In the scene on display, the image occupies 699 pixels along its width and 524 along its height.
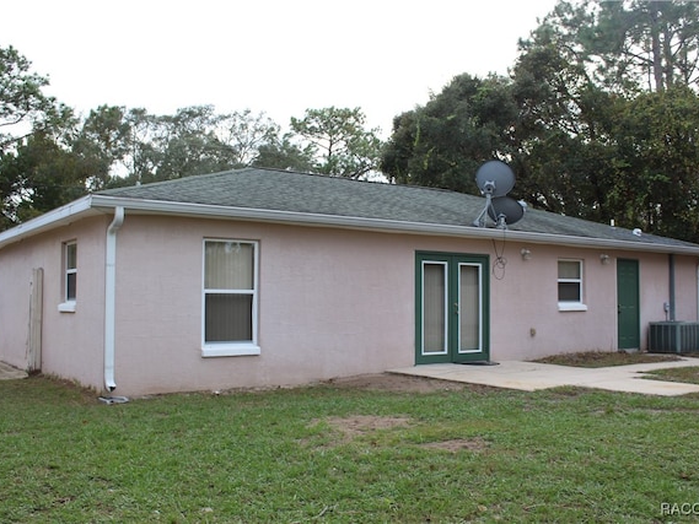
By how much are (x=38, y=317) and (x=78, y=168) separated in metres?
28.2

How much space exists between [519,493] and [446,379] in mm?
5679

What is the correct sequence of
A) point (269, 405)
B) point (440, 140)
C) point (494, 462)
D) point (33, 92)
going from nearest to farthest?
point (494, 462) → point (269, 405) → point (440, 140) → point (33, 92)

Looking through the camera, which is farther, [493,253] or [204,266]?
[493,253]

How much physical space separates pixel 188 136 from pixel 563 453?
4331 cm

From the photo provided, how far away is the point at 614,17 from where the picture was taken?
28750 millimetres

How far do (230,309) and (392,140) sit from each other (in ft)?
65.0

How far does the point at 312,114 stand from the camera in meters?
46.6

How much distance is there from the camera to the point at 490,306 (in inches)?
510

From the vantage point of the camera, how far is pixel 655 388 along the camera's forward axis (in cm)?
942

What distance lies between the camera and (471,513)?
4.39m

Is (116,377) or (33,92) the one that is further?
(33,92)

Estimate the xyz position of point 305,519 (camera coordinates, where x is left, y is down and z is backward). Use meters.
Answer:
(0.27, 1.57, -4.29)

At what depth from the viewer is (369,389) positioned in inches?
386

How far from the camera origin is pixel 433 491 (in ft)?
15.7

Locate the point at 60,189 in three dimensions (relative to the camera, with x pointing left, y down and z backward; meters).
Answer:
(14.89, -3.74, -36.57)

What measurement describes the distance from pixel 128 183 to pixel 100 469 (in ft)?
125

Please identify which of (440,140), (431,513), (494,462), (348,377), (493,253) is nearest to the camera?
(431,513)

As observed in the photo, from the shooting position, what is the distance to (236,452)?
586 cm

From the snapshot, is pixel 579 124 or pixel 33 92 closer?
pixel 579 124

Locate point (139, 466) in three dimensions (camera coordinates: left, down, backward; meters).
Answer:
(1.60, 1.57, -5.41)

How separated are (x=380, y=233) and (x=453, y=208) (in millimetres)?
3350

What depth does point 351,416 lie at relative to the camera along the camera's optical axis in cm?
753
